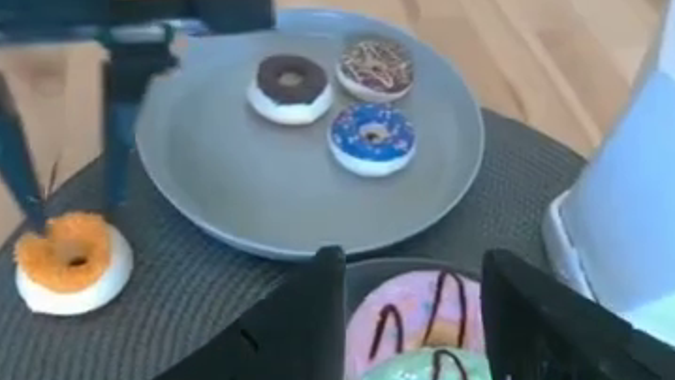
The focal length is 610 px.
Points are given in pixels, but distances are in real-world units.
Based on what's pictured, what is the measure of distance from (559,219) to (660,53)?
115 millimetres

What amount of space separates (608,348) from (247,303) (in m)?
0.243

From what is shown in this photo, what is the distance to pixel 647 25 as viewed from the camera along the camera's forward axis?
482 millimetres

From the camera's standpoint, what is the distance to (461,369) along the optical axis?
21.5 cm

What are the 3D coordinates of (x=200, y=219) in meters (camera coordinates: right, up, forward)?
(-0.067, -0.014, 0.303)

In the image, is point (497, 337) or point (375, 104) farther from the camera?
point (375, 104)

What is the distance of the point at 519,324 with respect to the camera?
3.31 inches

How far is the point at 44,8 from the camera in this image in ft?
0.646

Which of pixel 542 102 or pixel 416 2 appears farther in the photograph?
pixel 416 2

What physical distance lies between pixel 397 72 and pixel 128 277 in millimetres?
202

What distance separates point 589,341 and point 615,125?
0.200 m

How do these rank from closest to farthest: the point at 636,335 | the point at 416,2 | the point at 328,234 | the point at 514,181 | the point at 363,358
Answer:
the point at 636,335, the point at 363,358, the point at 328,234, the point at 514,181, the point at 416,2

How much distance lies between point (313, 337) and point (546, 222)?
0.912 ft

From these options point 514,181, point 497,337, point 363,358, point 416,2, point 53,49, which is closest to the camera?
point 497,337

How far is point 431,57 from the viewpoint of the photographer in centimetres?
39.2

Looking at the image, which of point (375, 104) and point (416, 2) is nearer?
point (375, 104)

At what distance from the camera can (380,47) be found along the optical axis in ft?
1.309

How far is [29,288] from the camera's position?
27.4 cm

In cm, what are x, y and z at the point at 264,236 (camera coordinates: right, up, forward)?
(-3.7, -2.4, 31.5)

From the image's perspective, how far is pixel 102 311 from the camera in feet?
0.945

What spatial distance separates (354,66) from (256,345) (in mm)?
332

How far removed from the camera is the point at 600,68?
17.25 inches

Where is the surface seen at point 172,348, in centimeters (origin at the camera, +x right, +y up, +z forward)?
(-7.4, -7.2, 27.8)
